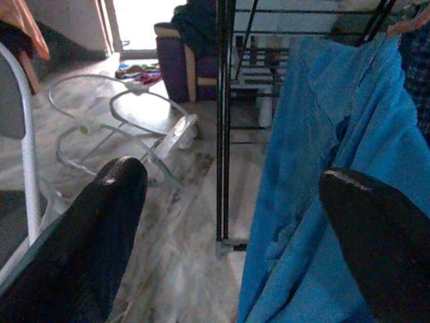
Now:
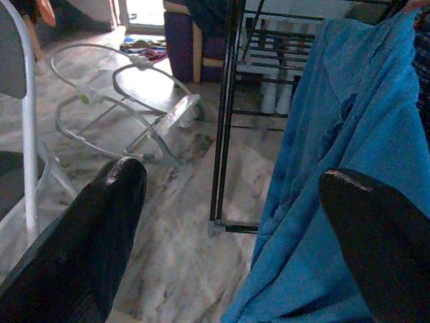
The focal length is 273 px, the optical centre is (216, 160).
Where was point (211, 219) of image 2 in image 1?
[218, 239]
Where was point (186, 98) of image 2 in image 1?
[183, 119]
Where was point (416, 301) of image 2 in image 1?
on the gripper
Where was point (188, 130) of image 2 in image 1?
[188, 150]
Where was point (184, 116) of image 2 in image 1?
[183, 137]
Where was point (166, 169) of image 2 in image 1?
[169, 191]
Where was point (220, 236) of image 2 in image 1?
[229, 256]
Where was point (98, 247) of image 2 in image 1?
on the gripper
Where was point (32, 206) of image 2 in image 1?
hidden
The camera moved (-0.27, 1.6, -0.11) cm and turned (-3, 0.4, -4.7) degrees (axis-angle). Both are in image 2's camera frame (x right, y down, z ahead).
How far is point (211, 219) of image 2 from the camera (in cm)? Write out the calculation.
Match in image 1: (218, 239)
Lens distortion: small
With the camera's turn undone = (218, 239) rotated by (3, -0.4, 4.7) degrees = (210, 224)
Parallax in y = 224 - 219 = 5 px, too small to triangulate
Depth ≈ 85.8 cm
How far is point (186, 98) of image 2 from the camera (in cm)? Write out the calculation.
Match in image 1: (183, 119)
Lens distortion: small
With the camera's turn undone = (183, 119) rotated by (3, -0.4, 4.7) degrees = (185, 102)
Parallax in y = 102 - 98 = 4 px, too small to triangulate
Depth ≈ 119.3 cm
